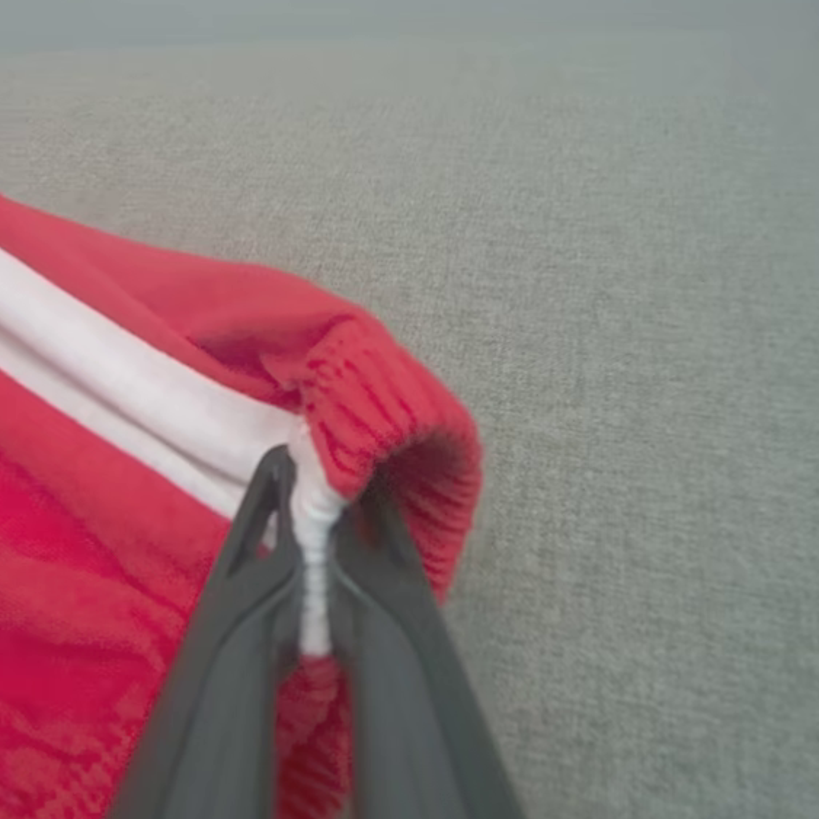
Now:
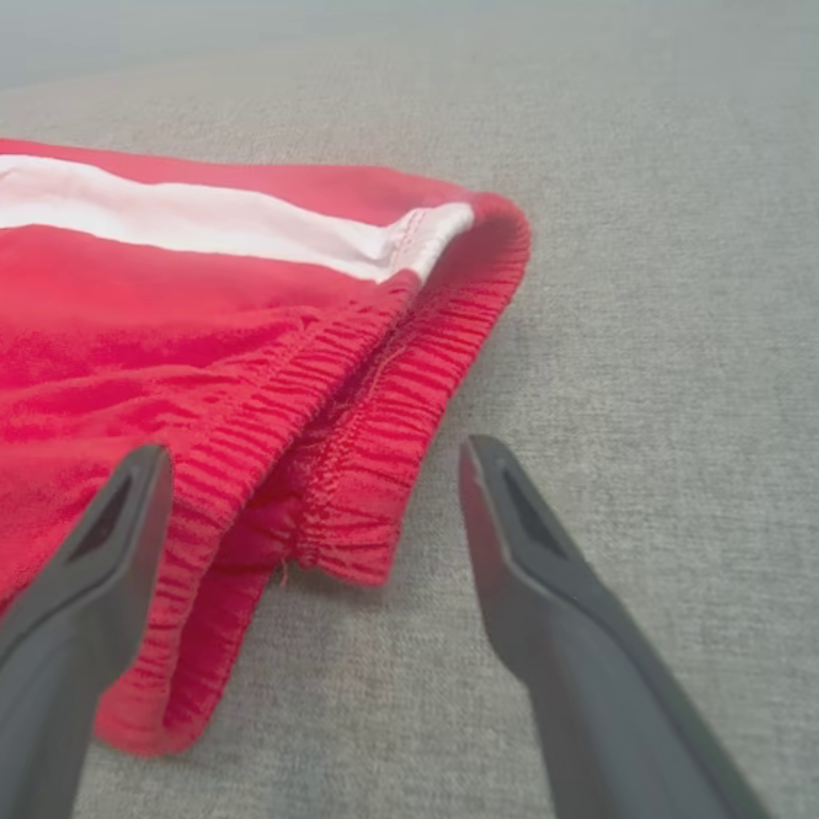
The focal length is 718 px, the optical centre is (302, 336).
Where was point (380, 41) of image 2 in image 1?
[419, 60]
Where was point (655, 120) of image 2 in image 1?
[749, 225]
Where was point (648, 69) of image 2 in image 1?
[742, 147]
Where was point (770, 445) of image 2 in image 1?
out of view
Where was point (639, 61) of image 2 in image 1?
[732, 135]
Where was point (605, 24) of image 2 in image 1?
[692, 75]
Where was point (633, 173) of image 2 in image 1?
[718, 305]
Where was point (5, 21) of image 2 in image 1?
out of view
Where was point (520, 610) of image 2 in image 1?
on the gripper
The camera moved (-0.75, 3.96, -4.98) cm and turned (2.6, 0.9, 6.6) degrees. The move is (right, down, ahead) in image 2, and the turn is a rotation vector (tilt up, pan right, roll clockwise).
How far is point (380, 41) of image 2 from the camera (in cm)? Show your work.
Same point in image 1: (419, 60)
Lens distortion: small
Without the rotation = (419, 60) rotated by (-2.6, -0.9, -6.6) degrees = (376, 87)
Disparity in y = 87 - 41 = 46 px
Pixels from centre = 87 - 336 = -249 px
Depth = (focal length × move down - pixels from centre × move ahead) / disparity = (718 × 3.96 - (-249) × (-4.98)) / 46 = (2843.28 - 1240.02) / 46 = 1603.26 / 46 = 34.9 cm
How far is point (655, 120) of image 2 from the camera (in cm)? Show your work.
Same point in image 1: (749, 225)
Lens distortion: small
Without the rotation = (749, 225) rotated by (-2.6, -0.9, -6.6) degrees = (717, 210)
Disparity in y = 210 - 120 = 90 px
Pixels from centre = 210 - 336 = -126 px
Depth = (focal length × move down - pixels from centre × move ahead) / disparity = (718 × 3.96 - (-126) × (-4.98)) / 90 = (2843.28 - 627.48) / 90 = 2215.8 / 90 = 24.6 cm
